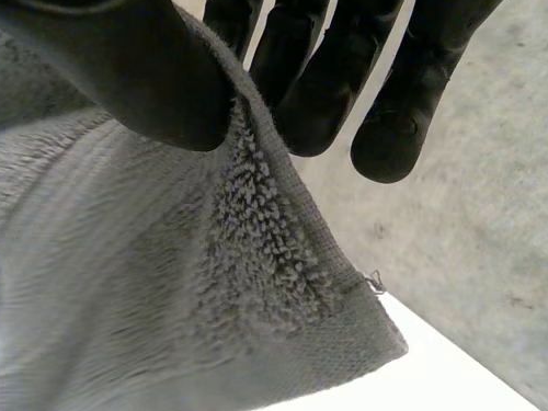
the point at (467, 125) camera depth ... 60.8 centimetres.
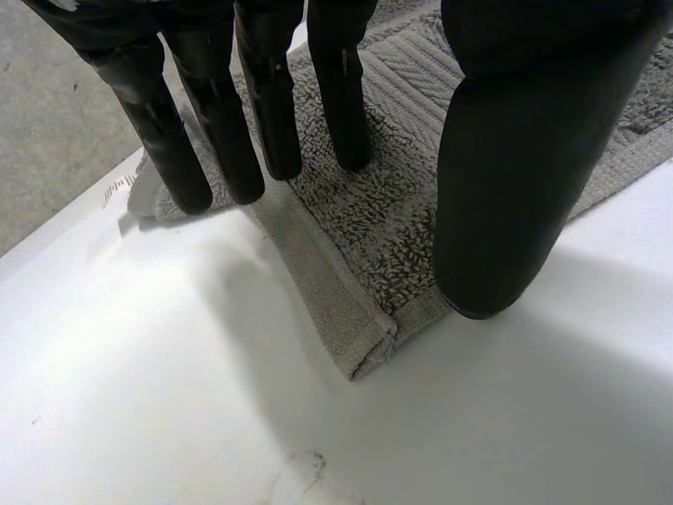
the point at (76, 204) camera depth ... 50.2 centimetres.
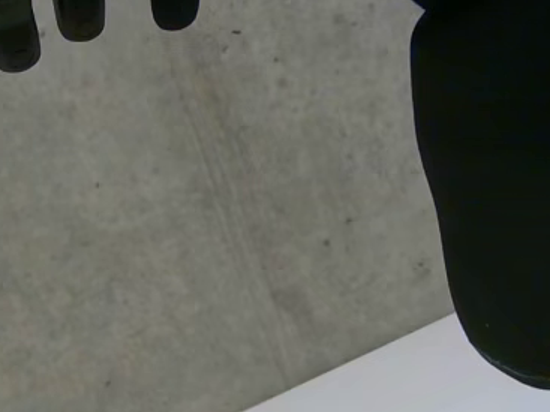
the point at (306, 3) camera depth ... 71.9 centimetres.
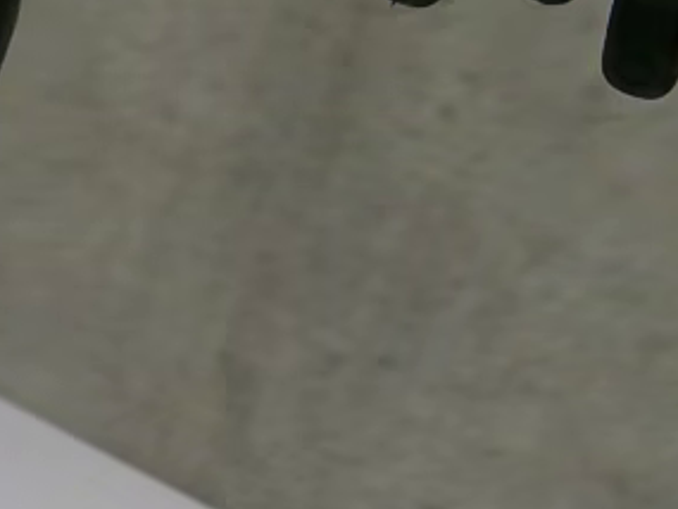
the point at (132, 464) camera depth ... 76.1 centimetres.
